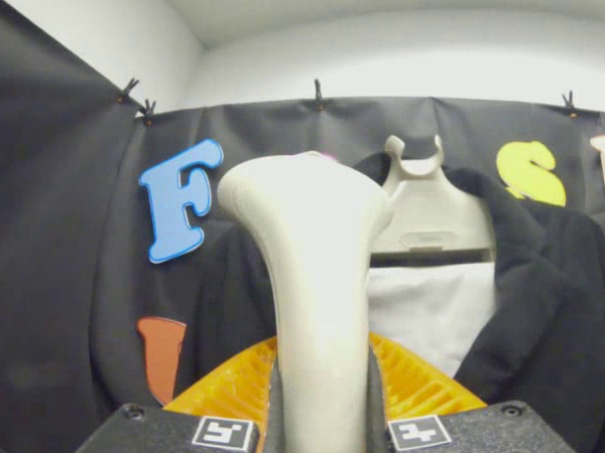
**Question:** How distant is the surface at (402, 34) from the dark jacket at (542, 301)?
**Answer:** 146.6 cm

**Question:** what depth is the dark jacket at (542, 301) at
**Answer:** 18.0 cm

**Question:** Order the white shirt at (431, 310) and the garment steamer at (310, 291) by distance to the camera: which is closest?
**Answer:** the garment steamer

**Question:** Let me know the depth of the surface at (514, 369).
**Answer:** 16.4 cm

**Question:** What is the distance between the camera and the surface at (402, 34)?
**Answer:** 116.3 cm

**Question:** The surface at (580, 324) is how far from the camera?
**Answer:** 17.3 cm

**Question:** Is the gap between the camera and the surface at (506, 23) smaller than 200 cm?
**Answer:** yes

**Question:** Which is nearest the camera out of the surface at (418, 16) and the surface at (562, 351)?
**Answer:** the surface at (562, 351)

